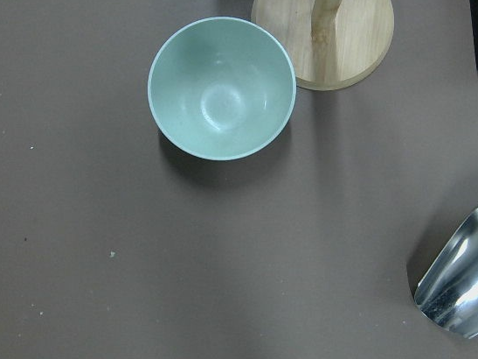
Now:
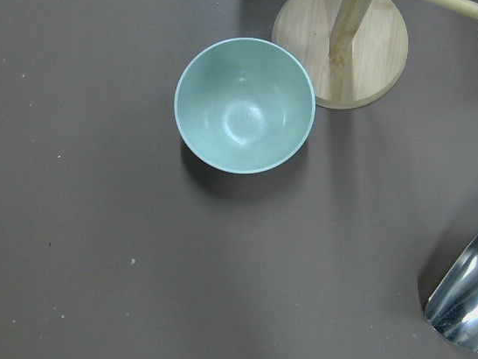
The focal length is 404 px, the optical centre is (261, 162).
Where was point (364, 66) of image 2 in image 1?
[348, 45]
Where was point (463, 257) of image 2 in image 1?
[453, 240]
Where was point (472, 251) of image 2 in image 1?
[462, 234]
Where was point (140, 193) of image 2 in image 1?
[117, 183]
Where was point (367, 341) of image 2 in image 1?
[356, 329]
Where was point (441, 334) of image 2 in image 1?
[432, 320]
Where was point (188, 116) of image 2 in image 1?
[164, 102]
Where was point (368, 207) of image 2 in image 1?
[354, 191]
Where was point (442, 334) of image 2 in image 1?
[433, 319]
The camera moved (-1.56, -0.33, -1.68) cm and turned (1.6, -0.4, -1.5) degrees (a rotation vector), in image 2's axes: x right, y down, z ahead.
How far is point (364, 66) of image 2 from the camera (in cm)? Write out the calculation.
Match in image 1: (348, 45)
Lens distortion: small
Corrected for the turn = (348, 45) rotated by (-1.6, 0.4, 1.5) degrees = (353, 59)
Disparity in x = 353 - 364 = -11 px
Pixels from centre = 353 - 261 = 92 px
Depth = (focal length × move right - pixels from centre × move ahead) / disparity = (404 × (-1.56) - 92 × (-1.68)) / (-11) = (-630.24 - (-154.56)) / (-11) = -475.68 / (-11) = 43.2 cm
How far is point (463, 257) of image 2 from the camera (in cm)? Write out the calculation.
Match in image 1: (453, 240)
Lens distortion: small
Corrected for the turn = (453, 240) rotated by (-1.6, 0.4, 1.5) degrees = (455, 257)
Disparity in x = 455 - 463 = -8 px, too small to triangulate
Depth ≈ 39.9 cm
